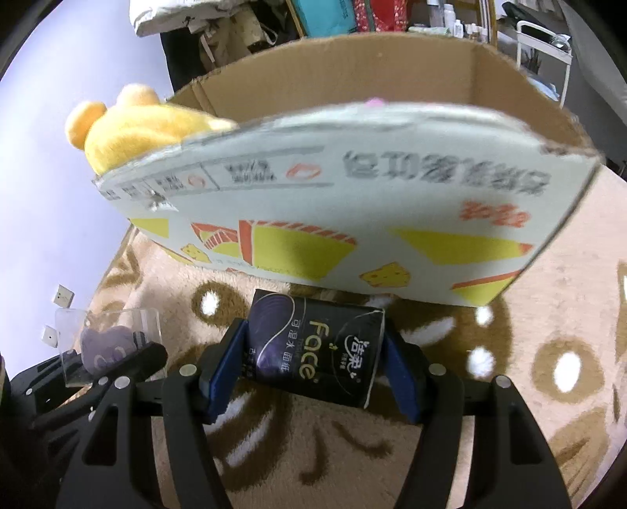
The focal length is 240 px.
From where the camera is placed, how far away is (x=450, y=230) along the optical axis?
0.224 ft

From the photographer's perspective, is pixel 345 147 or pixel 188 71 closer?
pixel 345 147

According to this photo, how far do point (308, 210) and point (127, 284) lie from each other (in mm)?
285

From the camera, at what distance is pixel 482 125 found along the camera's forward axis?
0.035 m

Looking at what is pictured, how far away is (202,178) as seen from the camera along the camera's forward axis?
0.074 m

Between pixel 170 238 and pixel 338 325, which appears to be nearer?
pixel 338 325

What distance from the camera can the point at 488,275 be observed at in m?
0.084

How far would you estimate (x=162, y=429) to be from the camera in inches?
5.08

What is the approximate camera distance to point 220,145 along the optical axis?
0.059 meters

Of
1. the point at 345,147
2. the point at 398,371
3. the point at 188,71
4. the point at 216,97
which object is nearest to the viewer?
the point at 345,147

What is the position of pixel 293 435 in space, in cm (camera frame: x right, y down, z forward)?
(-1.1, 10.4, 11.4)

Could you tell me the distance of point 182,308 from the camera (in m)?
0.175

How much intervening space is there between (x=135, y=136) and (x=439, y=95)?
0.193m

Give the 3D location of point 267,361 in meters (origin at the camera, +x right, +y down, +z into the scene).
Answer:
(-0.020, 0.046, 0.102)

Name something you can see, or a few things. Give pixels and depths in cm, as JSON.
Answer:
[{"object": "yellow plush toy", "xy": [129, 129], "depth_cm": 6.7}, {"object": "cardboard box", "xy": [352, 204], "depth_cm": 7.1}]

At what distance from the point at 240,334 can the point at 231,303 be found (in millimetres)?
63

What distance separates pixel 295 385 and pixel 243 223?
7.5 centimetres

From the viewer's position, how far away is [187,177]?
0.075 m
